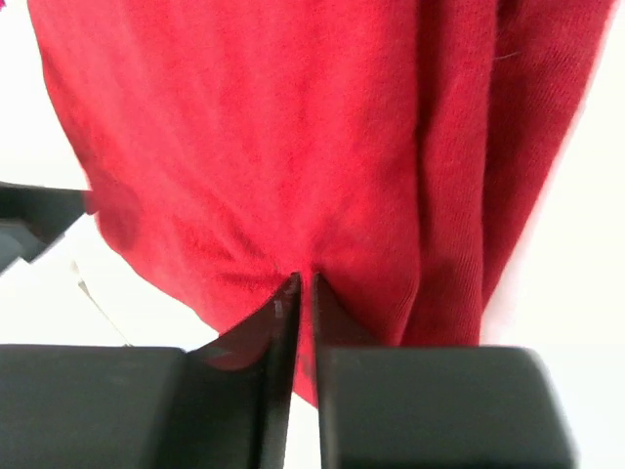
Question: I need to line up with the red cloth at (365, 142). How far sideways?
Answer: The TCP must translate sideways to align with the red cloth at (365, 142), by 0.017 m right.

